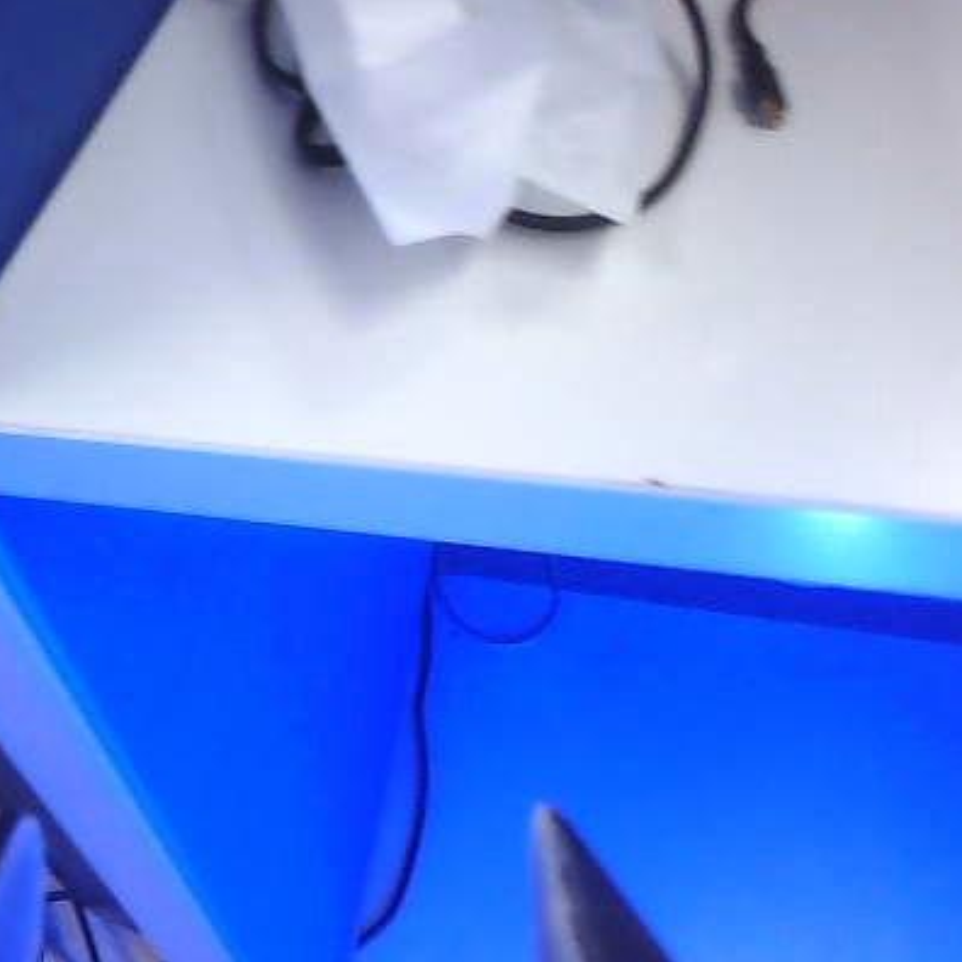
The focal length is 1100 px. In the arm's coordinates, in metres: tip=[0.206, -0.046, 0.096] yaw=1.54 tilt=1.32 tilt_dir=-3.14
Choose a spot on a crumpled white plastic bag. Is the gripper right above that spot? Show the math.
Crumpled white plastic bag: pixel (450, 6)
Going straight down, the gripper lands: below the image
Gap right in the image ≈ 0.018 m
Gap up in the image ≈ 0.257 m
Image right, in the arm's axes = (cos(yaw), sin(yaw)) = (cos(1.54), sin(1.54)) = (0.031, 1.000)
Image up, in the arm's axes = (-sin(yaw), cos(yaw)) = (-1.000, 0.031)
Move = gap right × image right + gap up × image up = 0.018 × (0.031, 1.000) + 0.257 × (-1.000, 0.031) = (-0.256, 0.026) m
New position = tip + move = (0.206, -0.046) + (-0.256, 0.026) = (-0.050, -0.020) m
Length of the move = √((-0.256)² + 0.026²) = 0.257 m
Lined up (within 0.02 m)? 0.257 ≥ 0.02, so no
